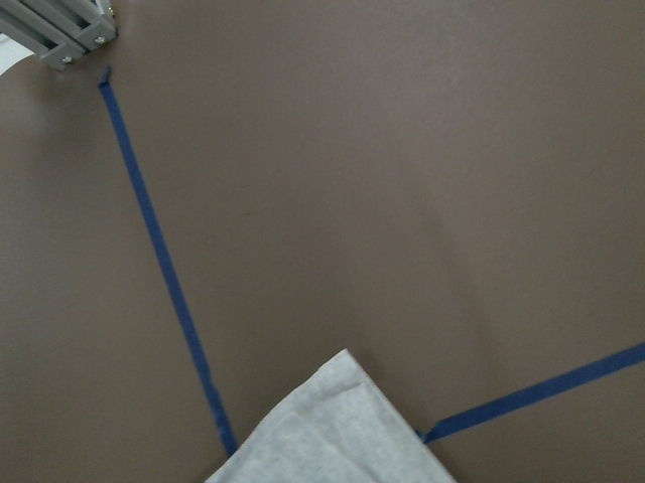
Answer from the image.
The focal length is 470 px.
**So how far away from us is the surface at (220, 111) in this picture? Answer in inches. Digits only.**
14.2

**Does the surface at (610, 133) appear closer to the camera than the surface at (12, 279) in this picture?**
yes

**Give me the range from the camera to the surface at (111, 197). Answer in inches. Digits only.**
14.7

**Tell me how far into the scene the surface at (598, 124) sits, measured from the camera. Answer in inches. Digits only.**
11.8

**Which lies at the greater depth: the surface at (58, 97) or the surface at (463, 388)?**
surface at (58, 97)

**Can you measure the surface at (610, 133) to the surface at (598, 124)? Answer in inches. Digits only.**
0.4

**The surface at (58, 97) to the surface at (463, 388), how far? Answer in inches. Digits only.**
15.5

**how far apart the surface at (220, 111) and the surface at (12, 279)
Answer in inches. Digits only.**
8.8

